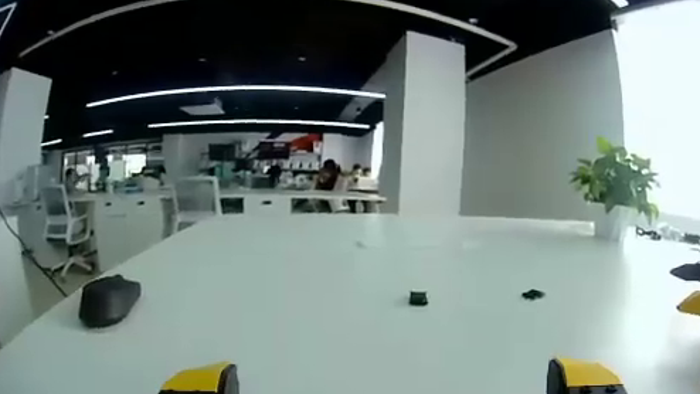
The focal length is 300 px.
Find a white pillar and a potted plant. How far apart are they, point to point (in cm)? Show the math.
White pillar: pixel (421, 72), depth ≈ 278.7 cm
Potted plant: pixel (617, 182), depth ≈ 79.8 cm
Gap across the image ≈ 148.5 cm
Depth gap = 278.7 - 79.8 = 198.9 cm
Total distance = sqrt(gap across the image^2 + depth gap^2) = sqrt(148.5^2 + 198.9^2) = 248.2 cm
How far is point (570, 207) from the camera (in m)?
2.391
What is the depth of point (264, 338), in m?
0.215
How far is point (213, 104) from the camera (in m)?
4.232
